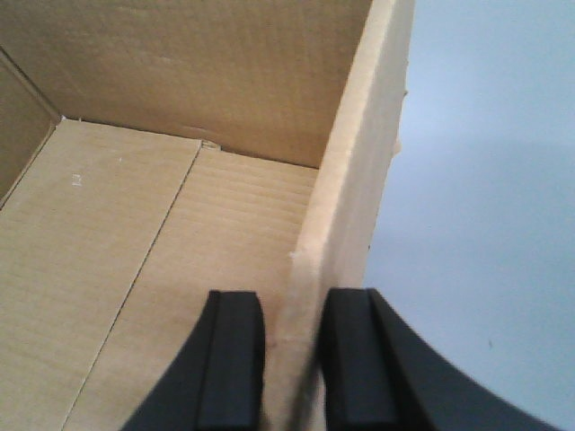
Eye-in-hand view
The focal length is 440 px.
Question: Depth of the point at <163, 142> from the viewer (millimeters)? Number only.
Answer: 371

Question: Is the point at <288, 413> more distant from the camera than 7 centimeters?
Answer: yes

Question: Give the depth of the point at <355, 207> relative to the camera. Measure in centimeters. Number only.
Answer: 13.9

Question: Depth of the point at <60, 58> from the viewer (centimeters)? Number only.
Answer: 32.4

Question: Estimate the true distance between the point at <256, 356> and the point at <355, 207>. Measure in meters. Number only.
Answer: 0.066

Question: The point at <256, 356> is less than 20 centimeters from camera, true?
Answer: yes

